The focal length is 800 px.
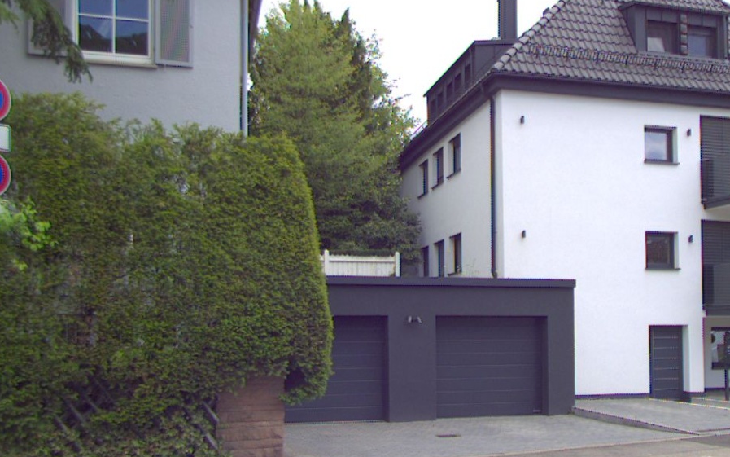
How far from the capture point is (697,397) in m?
16.9

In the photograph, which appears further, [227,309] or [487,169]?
[487,169]

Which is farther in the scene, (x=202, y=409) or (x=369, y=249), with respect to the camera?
(x=369, y=249)

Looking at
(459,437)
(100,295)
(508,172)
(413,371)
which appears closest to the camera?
(100,295)

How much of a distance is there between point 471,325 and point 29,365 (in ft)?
33.9

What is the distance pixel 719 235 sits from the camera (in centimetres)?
2059

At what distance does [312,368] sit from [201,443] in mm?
1410

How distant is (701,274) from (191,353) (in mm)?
15917

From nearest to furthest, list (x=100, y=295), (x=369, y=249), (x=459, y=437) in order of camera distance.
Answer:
(x=100, y=295) → (x=459, y=437) → (x=369, y=249)

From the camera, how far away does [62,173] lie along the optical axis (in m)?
7.84

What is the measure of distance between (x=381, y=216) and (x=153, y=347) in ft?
49.5

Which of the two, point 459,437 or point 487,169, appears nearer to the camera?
point 459,437

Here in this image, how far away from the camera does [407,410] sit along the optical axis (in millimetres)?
15495

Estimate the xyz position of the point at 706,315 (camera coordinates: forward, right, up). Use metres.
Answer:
(21.35, 9.41, -2.29)

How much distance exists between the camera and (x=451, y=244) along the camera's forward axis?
2313 centimetres

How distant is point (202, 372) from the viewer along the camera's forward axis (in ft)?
26.7

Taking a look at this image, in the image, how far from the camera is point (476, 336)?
1629 centimetres

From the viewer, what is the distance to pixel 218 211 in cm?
856

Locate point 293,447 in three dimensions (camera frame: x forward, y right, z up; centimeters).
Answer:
(1065, -95, -283)

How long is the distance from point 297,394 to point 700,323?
15.9 metres

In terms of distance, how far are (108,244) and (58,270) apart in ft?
1.65

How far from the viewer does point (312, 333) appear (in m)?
8.80

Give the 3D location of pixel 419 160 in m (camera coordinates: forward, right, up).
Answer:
(26.74, 1.83, 2.15)
